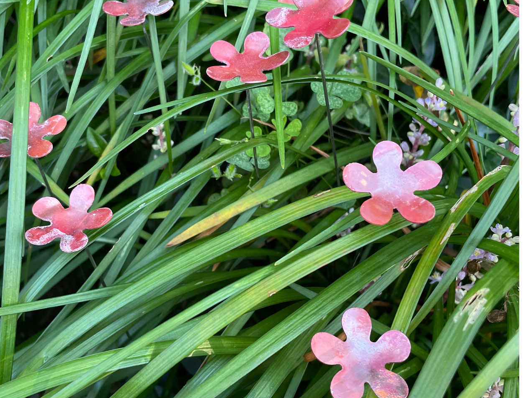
From the camera's viewpoint, is the thin wire stem seen at (328, 109) closer in than the copper flower ornament seen at (363, 360)? Yes or no?
No

How far from the camera would you say the point at (202, 396) is? No need to be exact.
Roughly 34 centimetres

How much distance lies between the point at (489, 282) and the flower petal seen at (415, 209), point to point? No need to be exact.
Roughly 5 centimetres

How far would I have to move to get from the copper flower ornament seen at (363, 360) to the thin wire stem seen at (328, 109) in a straight line? No need to be exact.
Roughly 16 centimetres

Looking at this photo, what's the depth of the flower petal seen at (415, 209)? No need to be exact.
Roughly 36 centimetres

Tell me the distance from the viewpoint to the point at (489, 282). No need to be exact.
Roughly 33 centimetres

Find the depth of the point at (315, 15). No need to be exact.
Roughly 38 centimetres

